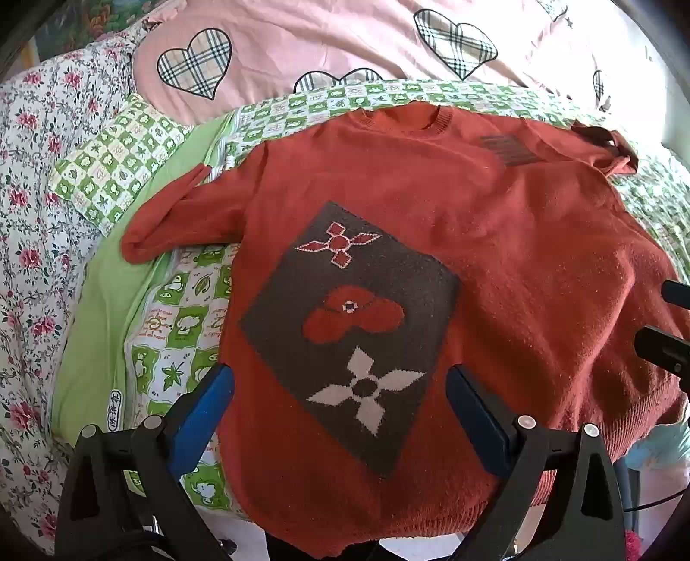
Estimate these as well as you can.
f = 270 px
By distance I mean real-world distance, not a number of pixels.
the spot at (215, 447) to the spot at (381, 134) dist - 0.41m
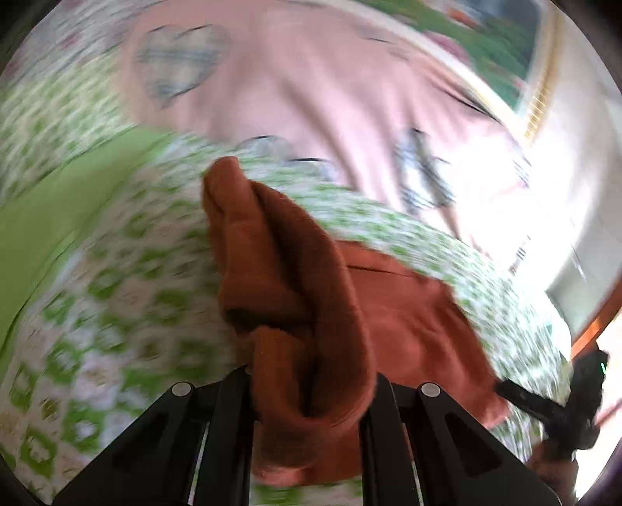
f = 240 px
the spot at (112, 341) to the spot at (439, 122) dist - 0.67m
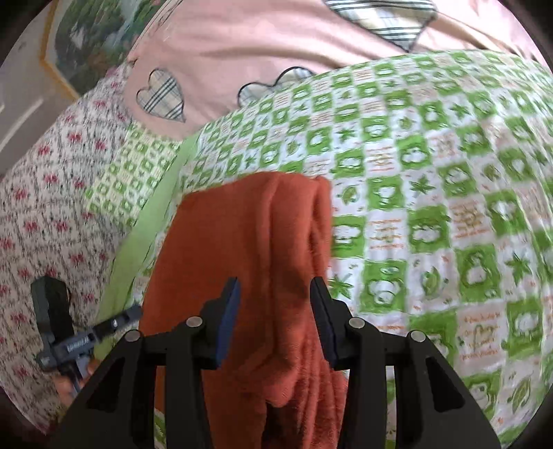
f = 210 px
the spot at (300, 287) to the spot at (183, 97) dist - 0.56m
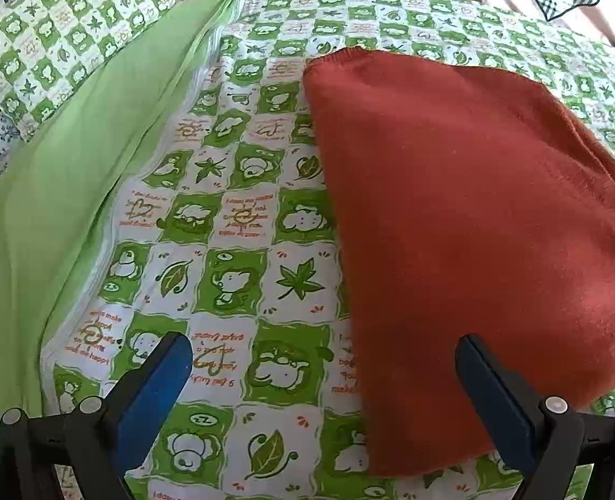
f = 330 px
the spot at (262, 10) to the spot at (195, 67) dist - 0.16m
